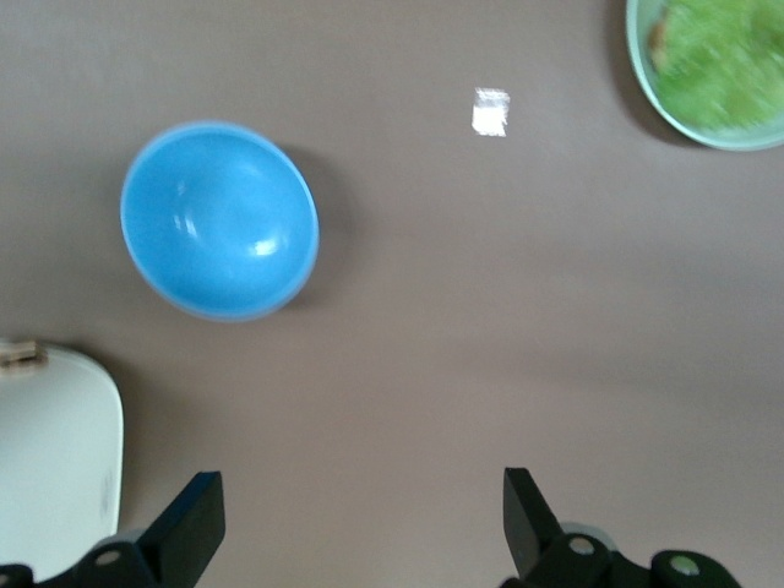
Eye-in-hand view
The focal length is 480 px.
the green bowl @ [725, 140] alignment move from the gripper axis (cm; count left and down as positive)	[-26.3, -16.6]
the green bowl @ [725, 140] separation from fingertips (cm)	37.6
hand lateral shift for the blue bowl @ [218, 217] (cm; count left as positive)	12.9
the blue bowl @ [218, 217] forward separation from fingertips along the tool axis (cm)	21.8
